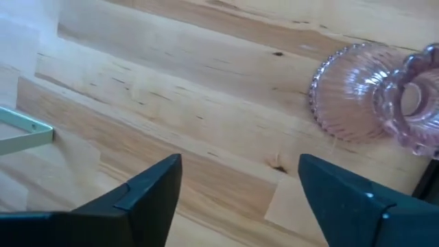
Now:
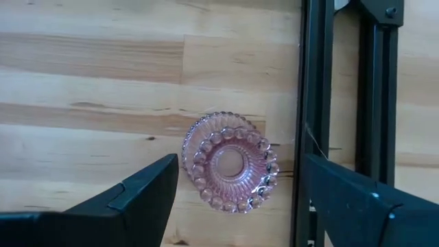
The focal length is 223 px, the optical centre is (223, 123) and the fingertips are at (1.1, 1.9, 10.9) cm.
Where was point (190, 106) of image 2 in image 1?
[334, 24]
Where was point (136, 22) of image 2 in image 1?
out of view
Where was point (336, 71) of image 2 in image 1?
out of view
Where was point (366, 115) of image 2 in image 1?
out of view
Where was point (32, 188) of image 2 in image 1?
[158, 76]
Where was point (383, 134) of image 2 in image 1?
out of view
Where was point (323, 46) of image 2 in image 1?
out of view
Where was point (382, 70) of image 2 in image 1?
out of view
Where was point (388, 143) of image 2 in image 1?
out of view
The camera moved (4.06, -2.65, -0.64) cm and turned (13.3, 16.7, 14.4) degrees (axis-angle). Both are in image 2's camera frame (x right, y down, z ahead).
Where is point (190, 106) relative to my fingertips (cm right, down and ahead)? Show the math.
In image 1: (334, 24)
Lens distortion: small
Without the rotation = (334, 24) rotated by (-13.3, -16.7, -14.4) degrees = (239, 73)
Parallax in x = 239 - 190 = 49 px
Pixels from centre = 239 - 223 = 16 px
Depth = (focal length * move right - pixels from centre * move ahead) / parallax = (223 * 4.06 - 16 * (-0.64)) / 49 = (905.38 - (-10.24)) / 49 = 915.62 / 49 = 18.7 cm
Right of the camera = (x - centre x) * depth / focal length = (190 - 223) * 18.7 / 223 = -2.8 cm
Down from the camera = (y - centre y) * depth / focal length = (106 - 123) * 18.7 / 223 = -1.4 cm
Offset = (right, down, depth) - fingertips = (-2.8, -1.4, 18.7) - (1.1, 1.9, 10.9) = (-3.9, -3.3, 7.8) cm
If I closed now, would that point be between the fingertips? no
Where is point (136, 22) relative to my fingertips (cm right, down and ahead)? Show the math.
In image 1: out of view, so can't triangulate
Depth ≈ 18.3 cm
Right of the camera = (x - centre x) * depth / focal length = (136 - 223) * 18.3 / 223 = -7.1 cm
Down from the camera = (y - centre y) * depth / focal length = (22 - 123) * 18.3 / 223 = -8.3 cm
Offset = (right, down, depth) - fingertips = (-7.1, -8.3, 18.3) - (1.1, 1.9, 10.9) = (-8.2, -10.2, 7.4) cm
If I closed now, would that point be between the fingertips? no
